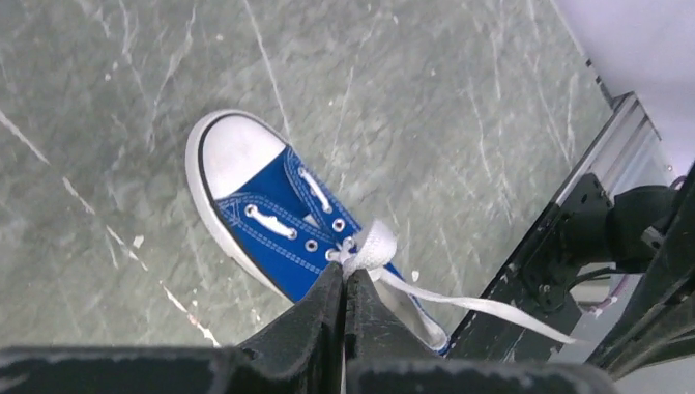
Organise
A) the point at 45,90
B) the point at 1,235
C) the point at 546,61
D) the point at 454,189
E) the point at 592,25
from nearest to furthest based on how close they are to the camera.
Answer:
1. the point at 1,235
2. the point at 45,90
3. the point at 454,189
4. the point at 546,61
5. the point at 592,25

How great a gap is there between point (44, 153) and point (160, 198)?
7.7cm

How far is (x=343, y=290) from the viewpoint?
0.389ft

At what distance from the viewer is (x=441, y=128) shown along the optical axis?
0.48 metres

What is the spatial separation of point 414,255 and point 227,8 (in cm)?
27.7

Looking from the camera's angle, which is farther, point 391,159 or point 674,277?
point 391,159

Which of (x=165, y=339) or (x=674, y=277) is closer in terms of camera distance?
(x=674, y=277)

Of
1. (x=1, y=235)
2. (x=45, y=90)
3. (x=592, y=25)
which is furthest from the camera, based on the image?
(x=592, y=25)

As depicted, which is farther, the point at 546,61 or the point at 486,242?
the point at 546,61

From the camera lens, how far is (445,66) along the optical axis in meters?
0.50

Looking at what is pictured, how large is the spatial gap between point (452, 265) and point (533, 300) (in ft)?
0.40

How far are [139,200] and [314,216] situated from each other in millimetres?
127

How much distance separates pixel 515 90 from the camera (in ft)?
1.78

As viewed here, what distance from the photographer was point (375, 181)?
16.81 inches

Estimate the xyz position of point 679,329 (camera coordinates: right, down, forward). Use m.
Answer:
(0.150, 0.059, 0.190)

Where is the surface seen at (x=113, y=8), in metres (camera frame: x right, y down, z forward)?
(-0.174, -0.140, 0.346)

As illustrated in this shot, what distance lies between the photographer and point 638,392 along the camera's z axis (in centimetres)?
56.0

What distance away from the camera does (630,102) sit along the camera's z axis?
0.66 m

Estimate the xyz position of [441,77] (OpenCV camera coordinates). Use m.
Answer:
(0.103, -0.130, 0.490)

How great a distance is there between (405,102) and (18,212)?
33.6 centimetres

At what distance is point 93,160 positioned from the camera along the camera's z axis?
0.32m

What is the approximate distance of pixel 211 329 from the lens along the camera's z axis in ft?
1.11

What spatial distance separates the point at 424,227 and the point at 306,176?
0.16 metres
